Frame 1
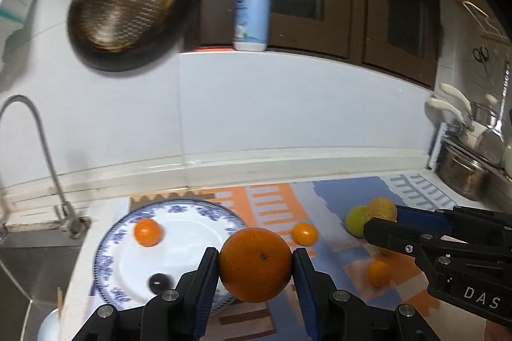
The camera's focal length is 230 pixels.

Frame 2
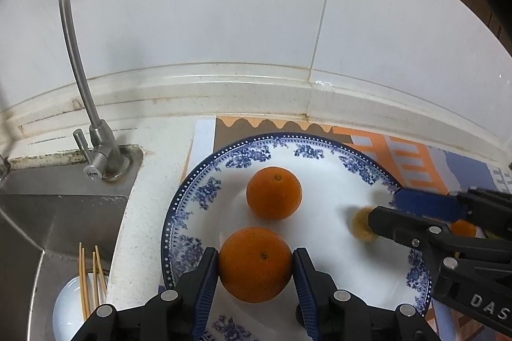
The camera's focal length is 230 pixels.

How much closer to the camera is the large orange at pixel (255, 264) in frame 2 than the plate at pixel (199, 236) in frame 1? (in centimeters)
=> 20.2
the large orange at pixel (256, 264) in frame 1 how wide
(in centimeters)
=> 3.6
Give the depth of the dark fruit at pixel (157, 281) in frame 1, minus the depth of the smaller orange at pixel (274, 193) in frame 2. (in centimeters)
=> 6.4
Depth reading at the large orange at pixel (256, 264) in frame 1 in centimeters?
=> 9.8
